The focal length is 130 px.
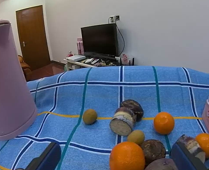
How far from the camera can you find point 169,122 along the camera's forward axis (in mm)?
184

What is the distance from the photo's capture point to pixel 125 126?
0.624ft

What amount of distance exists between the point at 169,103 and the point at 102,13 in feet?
6.386

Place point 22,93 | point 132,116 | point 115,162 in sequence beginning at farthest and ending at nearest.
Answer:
point 22,93 > point 132,116 > point 115,162

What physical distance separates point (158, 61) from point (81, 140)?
1.418m

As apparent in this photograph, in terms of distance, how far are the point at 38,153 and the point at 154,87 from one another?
25.7 centimetres

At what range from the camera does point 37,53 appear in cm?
389.1

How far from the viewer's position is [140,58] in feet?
5.212

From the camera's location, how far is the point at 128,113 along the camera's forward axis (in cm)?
20.6

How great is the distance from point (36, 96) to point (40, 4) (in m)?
4.547

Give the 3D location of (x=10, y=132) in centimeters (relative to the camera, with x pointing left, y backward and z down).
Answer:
(19.7, -21.3, 8.7)

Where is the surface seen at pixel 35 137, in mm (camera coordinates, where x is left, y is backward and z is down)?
(132, -213, 91)

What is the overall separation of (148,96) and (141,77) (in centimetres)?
5.0

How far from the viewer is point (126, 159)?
0.399 feet

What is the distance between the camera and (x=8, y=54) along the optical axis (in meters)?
0.206

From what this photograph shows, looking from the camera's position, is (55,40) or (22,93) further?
(55,40)

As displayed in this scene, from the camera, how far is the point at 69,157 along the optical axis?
0.164 meters

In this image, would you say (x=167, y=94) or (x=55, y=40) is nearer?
(x=167, y=94)

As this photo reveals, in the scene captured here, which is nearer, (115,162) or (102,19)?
(115,162)

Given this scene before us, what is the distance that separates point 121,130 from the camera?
19.8 centimetres

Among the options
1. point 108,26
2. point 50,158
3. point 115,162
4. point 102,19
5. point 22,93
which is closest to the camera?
point 50,158

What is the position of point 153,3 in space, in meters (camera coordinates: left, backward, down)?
(-0.496, -1.197, -0.918)

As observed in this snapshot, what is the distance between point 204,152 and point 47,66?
4.515m
